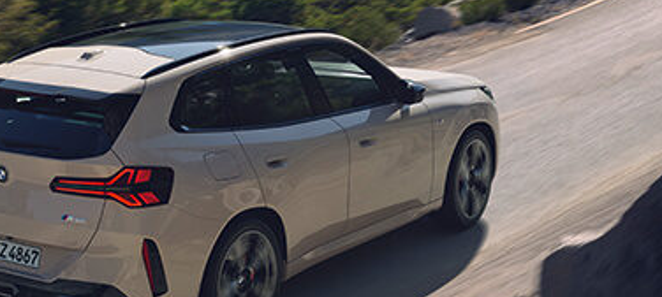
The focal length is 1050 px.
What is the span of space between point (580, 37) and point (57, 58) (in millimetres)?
12583

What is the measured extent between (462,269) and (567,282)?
1830 mm

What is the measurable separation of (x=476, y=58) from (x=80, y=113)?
1110 cm

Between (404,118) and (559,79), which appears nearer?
(404,118)

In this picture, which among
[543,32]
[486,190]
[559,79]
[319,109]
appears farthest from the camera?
[543,32]

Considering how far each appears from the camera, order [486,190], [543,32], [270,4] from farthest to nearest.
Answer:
[270,4]
[543,32]
[486,190]

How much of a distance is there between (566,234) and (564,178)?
93.8 inches

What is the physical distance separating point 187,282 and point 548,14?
15705 mm

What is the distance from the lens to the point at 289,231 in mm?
5841

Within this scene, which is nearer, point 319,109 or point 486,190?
point 319,109

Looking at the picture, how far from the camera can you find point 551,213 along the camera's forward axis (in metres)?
8.18

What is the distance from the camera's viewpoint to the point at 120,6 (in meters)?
16.3

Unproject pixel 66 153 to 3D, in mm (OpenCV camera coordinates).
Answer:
(-1274, 25, 4997)

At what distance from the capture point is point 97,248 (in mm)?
4976

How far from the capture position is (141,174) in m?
5.01

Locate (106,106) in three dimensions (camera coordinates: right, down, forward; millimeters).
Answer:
(-1092, -206, 5072)

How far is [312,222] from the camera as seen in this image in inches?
236

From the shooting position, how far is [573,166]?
9644 mm

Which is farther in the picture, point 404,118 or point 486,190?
point 486,190

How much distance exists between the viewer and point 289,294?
647cm

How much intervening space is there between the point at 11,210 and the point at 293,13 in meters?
17.9

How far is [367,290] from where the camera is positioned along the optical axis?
6.54 metres

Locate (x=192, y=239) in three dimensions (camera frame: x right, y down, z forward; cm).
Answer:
(-68, 45, 518)
